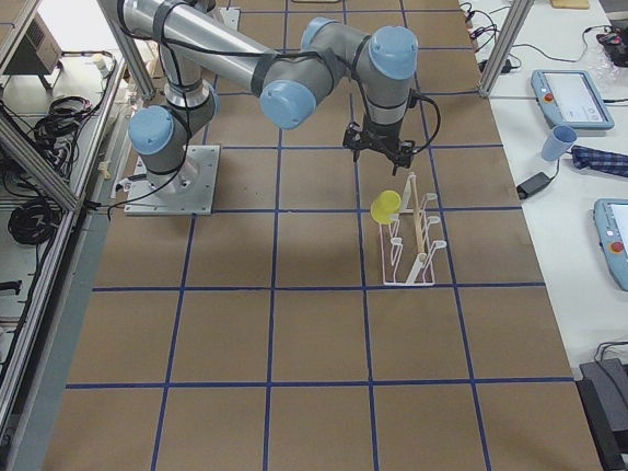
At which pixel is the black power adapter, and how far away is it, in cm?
(537, 181), 129.6 cm
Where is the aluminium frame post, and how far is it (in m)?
(499, 59), 1.273 m
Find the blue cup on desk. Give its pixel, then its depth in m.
(559, 139), 1.298 m
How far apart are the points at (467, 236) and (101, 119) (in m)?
2.074
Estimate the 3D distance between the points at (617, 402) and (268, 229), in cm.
93.4
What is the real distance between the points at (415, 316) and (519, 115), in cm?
91.2
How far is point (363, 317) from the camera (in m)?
1.023
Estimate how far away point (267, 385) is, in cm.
94.5
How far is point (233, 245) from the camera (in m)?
1.126
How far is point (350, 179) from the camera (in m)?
1.235
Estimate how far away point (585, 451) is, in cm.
86.9
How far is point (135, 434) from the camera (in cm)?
89.6
